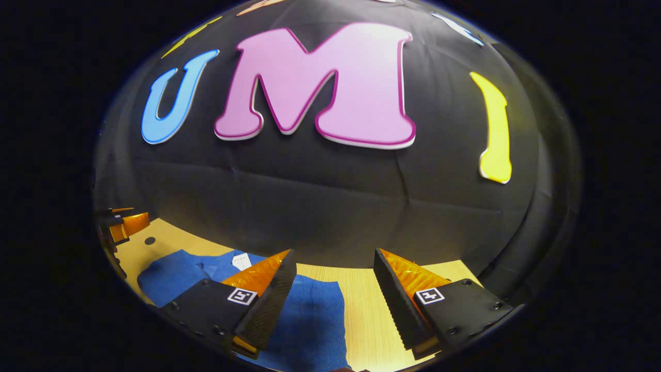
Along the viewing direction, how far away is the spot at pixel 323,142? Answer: I'd estimate 10.1 inches.
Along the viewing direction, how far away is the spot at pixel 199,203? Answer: I'd estimate 13.1 inches.
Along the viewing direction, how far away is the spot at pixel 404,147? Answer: I'd estimate 9.9 inches.
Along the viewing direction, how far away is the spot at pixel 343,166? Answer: I'd estimate 10.8 inches.
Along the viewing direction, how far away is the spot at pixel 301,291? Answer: I'd estimate 11.2 inches.
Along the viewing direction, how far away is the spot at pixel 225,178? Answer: I'd estimate 11.7 inches.
